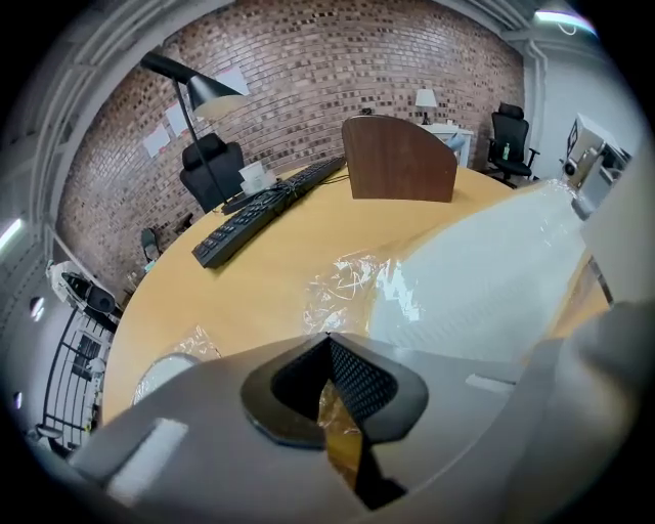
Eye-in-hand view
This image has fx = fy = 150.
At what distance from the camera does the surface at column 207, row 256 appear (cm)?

20.3 centimetres

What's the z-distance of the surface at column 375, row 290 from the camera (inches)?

5.2 inches

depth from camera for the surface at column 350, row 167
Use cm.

21.6 centimetres

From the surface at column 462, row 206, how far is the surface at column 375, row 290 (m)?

0.199 metres

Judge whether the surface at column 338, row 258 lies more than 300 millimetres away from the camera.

No

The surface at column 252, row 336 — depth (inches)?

5.1 inches

